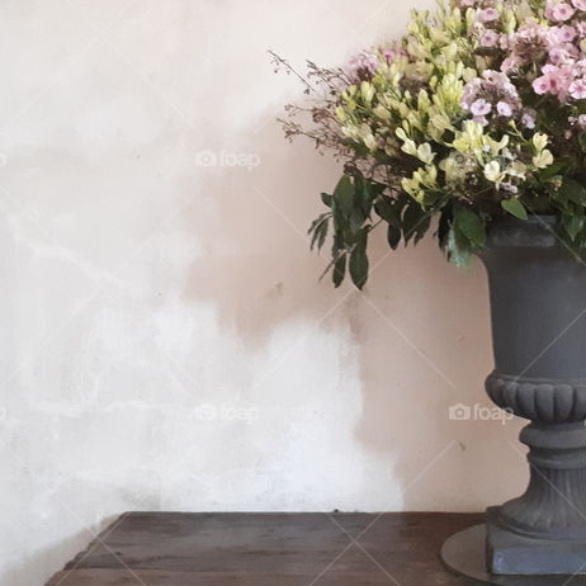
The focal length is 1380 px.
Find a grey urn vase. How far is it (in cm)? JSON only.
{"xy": [561, 392], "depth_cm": 167.1}
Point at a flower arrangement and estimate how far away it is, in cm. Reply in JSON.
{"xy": [561, 117], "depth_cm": 161.6}
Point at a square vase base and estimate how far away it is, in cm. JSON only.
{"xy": [565, 553], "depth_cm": 167.3}
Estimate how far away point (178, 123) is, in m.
1.976
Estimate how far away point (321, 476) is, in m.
1.971
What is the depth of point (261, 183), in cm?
197.6
